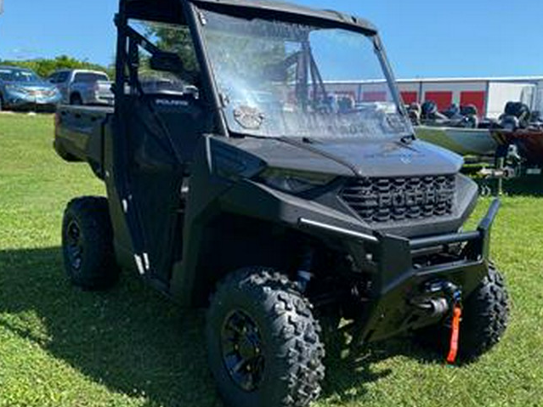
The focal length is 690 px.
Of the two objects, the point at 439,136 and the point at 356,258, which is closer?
the point at 356,258

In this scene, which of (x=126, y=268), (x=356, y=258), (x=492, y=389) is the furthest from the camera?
(x=126, y=268)

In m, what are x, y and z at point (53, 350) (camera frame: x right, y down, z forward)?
(-1.28, 0.86, 4.07)

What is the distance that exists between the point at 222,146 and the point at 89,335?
5.63 ft

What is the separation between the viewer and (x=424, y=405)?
11.6 feet

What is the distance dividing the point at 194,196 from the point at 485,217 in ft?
5.24

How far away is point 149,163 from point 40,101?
2087 cm

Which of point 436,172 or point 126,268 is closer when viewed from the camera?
point 436,172

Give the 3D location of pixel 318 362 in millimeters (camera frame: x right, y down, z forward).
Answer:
(216, 735, 3190)

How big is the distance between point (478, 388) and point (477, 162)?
978 centimetres

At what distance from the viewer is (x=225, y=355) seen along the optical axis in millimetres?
3481

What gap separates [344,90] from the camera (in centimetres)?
406

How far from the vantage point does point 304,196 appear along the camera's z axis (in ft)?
10.3

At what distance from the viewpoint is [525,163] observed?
463 inches

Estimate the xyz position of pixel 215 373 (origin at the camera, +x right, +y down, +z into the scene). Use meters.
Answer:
(-0.28, 0.86, 3.52)

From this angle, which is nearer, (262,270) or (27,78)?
(262,270)

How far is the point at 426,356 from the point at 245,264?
1276 millimetres

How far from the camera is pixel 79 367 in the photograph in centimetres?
385

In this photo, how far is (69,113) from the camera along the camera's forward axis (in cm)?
553

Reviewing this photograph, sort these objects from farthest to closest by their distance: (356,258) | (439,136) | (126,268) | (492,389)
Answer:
(439,136) → (126,268) → (492,389) → (356,258)

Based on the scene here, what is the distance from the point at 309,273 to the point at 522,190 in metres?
9.08

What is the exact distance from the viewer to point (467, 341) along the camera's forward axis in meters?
4.07

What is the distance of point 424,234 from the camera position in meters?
3.40
